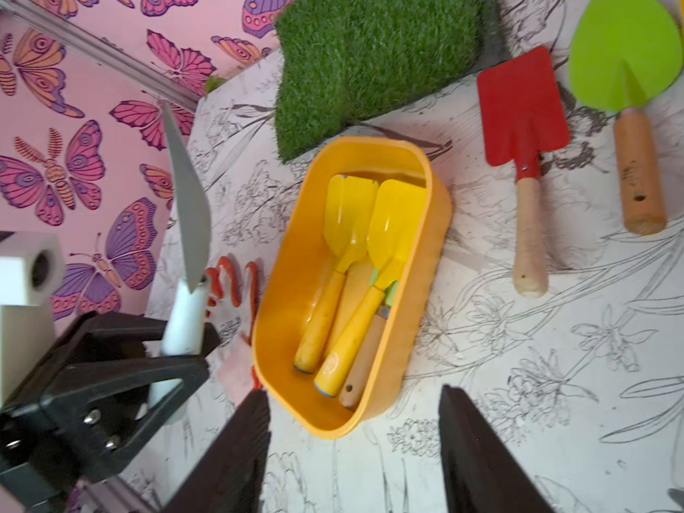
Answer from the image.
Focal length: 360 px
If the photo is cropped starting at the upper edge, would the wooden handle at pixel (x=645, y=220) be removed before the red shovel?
No.
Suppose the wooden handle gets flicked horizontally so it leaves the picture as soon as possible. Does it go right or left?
Right.
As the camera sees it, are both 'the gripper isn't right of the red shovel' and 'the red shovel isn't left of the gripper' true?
Yes.
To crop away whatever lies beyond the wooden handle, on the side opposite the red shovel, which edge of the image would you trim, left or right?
Right.
